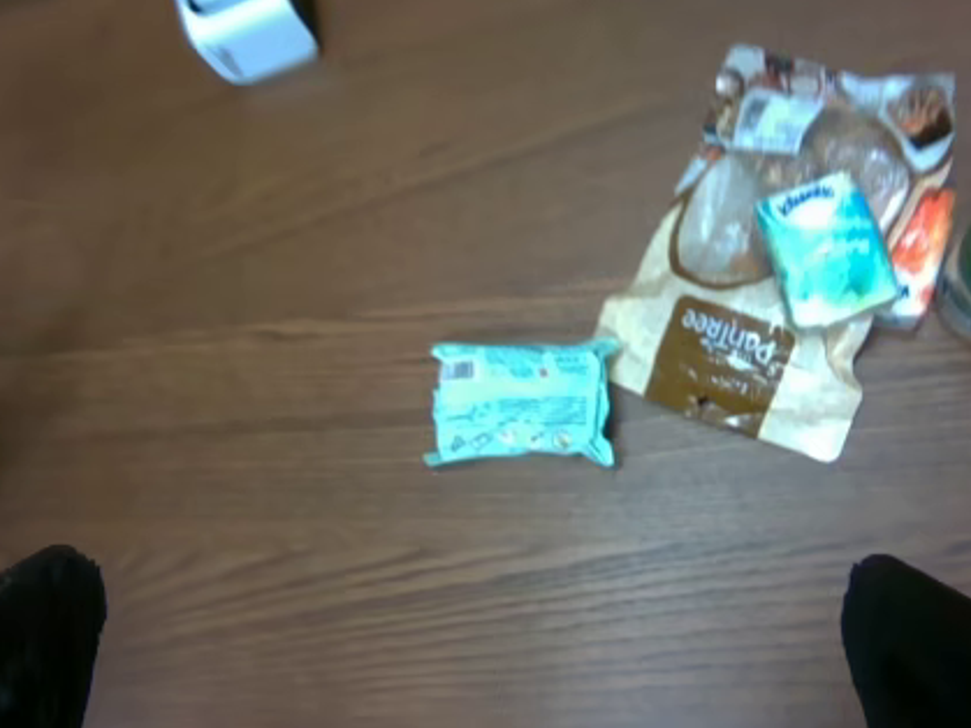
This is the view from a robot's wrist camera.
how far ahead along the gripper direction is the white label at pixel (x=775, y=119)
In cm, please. 38.7 cm
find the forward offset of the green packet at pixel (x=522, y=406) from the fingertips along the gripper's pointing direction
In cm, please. 32.3 cm
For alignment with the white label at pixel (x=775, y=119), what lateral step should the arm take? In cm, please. 17.0 cm right
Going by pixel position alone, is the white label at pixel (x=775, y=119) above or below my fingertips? Above
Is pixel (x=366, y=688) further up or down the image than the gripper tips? Down
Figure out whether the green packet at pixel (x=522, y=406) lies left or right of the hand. Right
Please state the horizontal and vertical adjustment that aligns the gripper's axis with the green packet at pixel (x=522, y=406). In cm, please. 1.9 cm right, then 17.1 cm down
